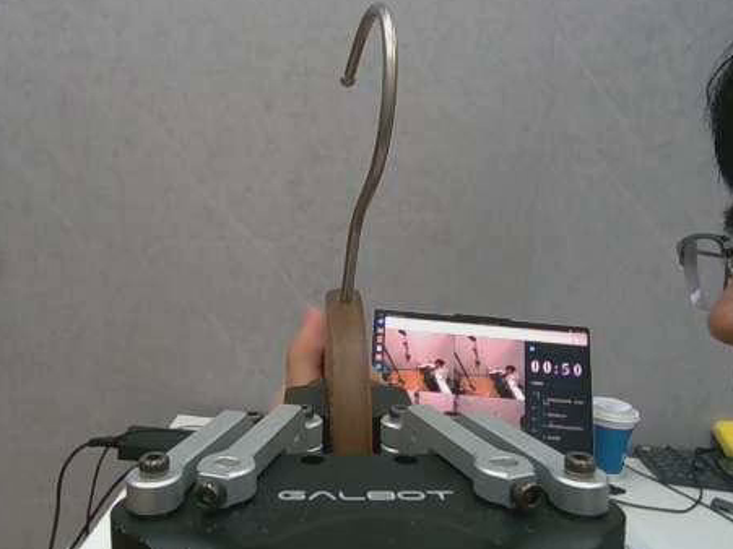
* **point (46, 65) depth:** 112.1 cm.
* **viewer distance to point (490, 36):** 115.6 cm.
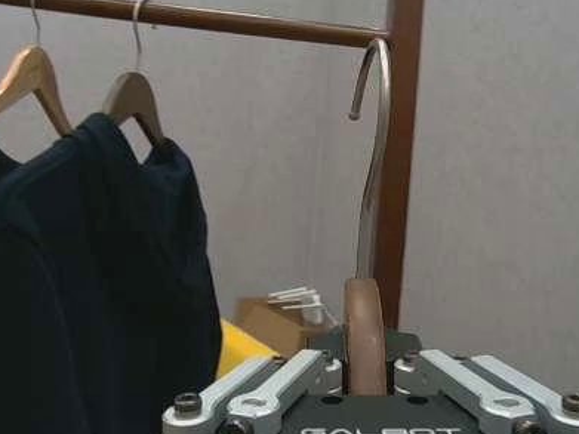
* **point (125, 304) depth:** 58.9 cm.
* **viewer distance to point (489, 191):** 131.7 cm.
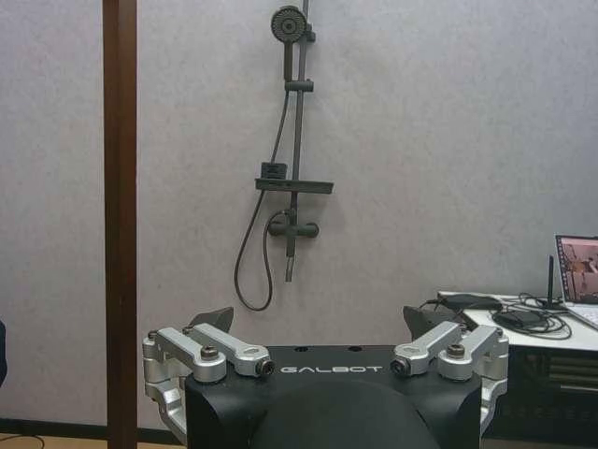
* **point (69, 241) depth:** 147.9 cm.
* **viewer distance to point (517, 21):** 133.4 cm.
